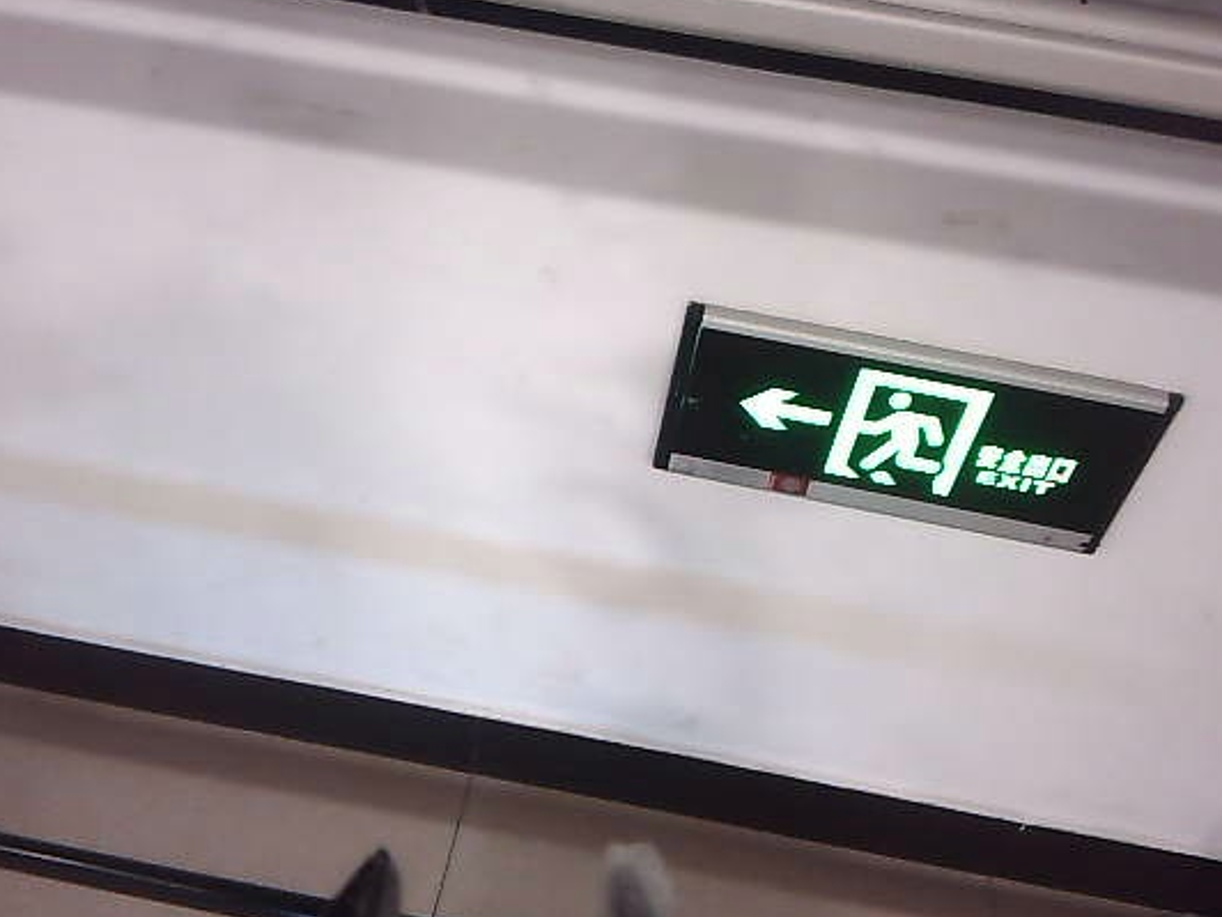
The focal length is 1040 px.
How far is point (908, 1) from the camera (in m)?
0.34
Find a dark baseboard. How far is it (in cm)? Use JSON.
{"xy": [623, 773], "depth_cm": 116.2}
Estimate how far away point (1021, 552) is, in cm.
89.0
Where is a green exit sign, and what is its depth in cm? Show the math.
Pixel: (786, 405)
Edges: (670, 382), (1137, 474)
Apparent size = sqrt((1137 - 670)**2 + (474 - 382)**2) = 476 px
Physical size ~ 36.9 cm
Depth = focal length * physical size / apparent size = 1040 * 36.9 / 476 = 80.6 cm
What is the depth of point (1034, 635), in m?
0.95
